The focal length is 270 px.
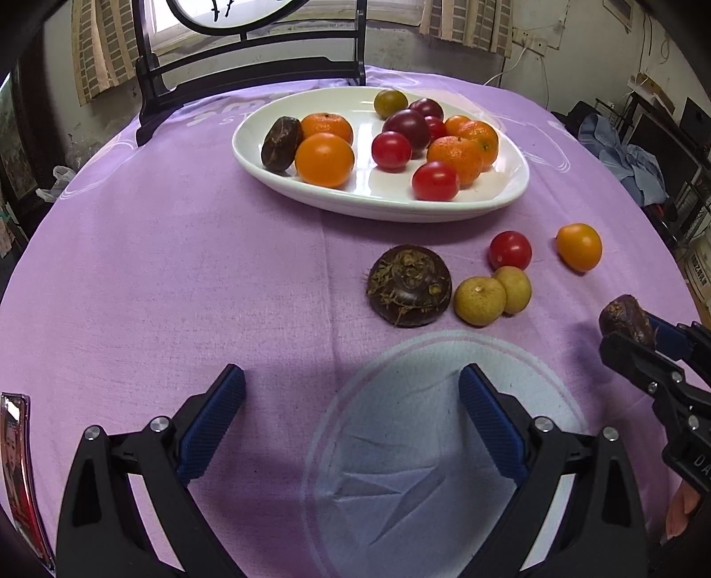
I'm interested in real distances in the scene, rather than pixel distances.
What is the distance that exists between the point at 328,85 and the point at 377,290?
395 mm

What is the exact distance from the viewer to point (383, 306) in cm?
12.7

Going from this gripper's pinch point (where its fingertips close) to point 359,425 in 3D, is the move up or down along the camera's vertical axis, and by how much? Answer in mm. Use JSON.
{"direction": "down", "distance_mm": 23}

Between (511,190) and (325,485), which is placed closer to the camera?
(325,485)

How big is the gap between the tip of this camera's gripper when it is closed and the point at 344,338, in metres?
0.013

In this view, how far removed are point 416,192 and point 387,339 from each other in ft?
0.331

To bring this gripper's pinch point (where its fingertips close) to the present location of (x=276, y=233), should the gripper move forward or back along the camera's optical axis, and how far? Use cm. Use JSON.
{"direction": "forward", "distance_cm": 3.5}

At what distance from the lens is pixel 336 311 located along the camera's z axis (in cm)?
13.8

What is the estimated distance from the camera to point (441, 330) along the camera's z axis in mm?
134

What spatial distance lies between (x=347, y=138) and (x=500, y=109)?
1.135ft

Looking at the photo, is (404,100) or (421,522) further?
(404,100)

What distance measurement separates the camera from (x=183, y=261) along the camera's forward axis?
0.153 metres

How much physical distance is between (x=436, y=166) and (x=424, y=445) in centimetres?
16.0

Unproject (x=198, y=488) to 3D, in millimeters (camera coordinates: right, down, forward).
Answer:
(-69, 89, 85)

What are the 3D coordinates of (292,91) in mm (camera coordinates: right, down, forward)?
(-91, -308, 329)

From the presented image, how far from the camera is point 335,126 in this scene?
17.6cm

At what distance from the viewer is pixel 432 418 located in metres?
0.110

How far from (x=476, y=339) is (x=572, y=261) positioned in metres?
0.116

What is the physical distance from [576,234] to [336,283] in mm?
180

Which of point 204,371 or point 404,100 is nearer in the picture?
point 204,371

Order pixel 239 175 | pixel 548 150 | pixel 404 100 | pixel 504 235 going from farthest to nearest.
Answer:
1. pixel 548 150
2. pixel 404 100
3. pixel 239 175
4. pixel 504 235

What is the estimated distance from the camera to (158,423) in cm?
6.4

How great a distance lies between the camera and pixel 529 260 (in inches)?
5.55

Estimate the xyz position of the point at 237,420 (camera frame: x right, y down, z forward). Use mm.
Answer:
(-52, 58, 106)

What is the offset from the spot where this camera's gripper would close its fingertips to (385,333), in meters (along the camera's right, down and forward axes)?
(0.017, -0.015, 0.002)

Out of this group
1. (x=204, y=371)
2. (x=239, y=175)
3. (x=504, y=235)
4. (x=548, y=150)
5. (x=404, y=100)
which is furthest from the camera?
(x=548, y=150)

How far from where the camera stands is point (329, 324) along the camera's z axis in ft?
0.439
